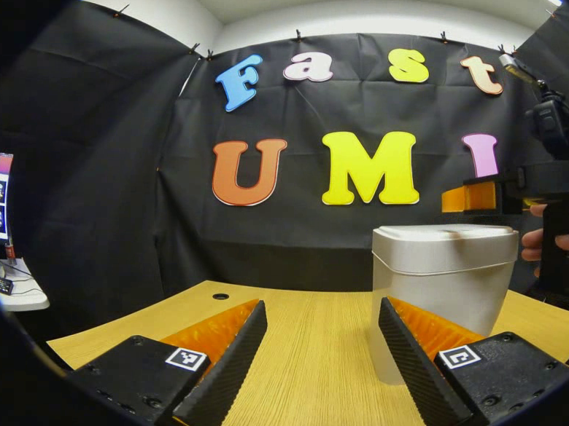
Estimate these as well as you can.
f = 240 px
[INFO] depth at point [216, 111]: 90.3 cm.
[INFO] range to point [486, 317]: 18.7 cm.
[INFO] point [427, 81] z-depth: 69.4 cm.
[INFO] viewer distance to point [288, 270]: 77.8 cm.
